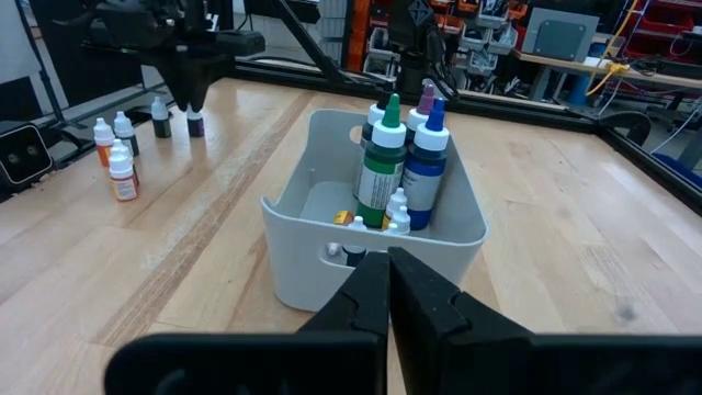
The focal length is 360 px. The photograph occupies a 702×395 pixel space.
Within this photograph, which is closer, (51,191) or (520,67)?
(51,191)

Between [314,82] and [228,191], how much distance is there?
377 millimetres

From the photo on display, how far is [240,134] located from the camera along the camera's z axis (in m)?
0.479

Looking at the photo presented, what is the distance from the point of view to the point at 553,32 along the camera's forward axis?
1814 mm

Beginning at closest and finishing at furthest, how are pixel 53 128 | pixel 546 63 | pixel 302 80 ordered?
pixel 53 128 → pixel 302 80 → pixel 546 63

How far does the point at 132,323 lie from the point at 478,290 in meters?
0.244

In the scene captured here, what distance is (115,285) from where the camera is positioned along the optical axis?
24.2cm

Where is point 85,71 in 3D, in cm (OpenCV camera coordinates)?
(-159.8, -74.5, 211.9)

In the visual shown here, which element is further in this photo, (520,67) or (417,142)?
(520,67)

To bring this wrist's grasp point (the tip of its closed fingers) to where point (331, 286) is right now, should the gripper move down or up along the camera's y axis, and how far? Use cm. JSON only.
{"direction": "down", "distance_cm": 3.7}

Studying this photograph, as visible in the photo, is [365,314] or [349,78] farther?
[349,78]

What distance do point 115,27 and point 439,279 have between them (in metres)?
0.381

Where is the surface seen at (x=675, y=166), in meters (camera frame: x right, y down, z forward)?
(1.947, -0.186, 2.152)

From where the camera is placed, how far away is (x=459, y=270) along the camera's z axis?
20.5 centimetres

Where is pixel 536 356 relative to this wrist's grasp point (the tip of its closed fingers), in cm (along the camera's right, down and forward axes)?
(0.8, -0.2, -7.3)

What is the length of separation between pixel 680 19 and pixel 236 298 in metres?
4.255

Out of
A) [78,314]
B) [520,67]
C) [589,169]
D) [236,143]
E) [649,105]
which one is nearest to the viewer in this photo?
[78,314]

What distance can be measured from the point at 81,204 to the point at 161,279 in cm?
12.8

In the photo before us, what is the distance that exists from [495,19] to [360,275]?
2049 mm

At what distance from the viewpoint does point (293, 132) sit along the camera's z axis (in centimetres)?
50.5

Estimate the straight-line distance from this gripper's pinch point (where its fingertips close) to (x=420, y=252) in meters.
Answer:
0.092

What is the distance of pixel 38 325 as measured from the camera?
0.691 ft

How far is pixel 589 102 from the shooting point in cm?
269.7

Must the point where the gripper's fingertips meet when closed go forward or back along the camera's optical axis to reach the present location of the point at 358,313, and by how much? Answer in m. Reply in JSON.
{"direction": "back", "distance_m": 0.043}

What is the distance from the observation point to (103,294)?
234 millimetres

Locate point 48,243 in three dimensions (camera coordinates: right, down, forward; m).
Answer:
(-0.229, 0.035, 0.268)

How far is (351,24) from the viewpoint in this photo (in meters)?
2.178
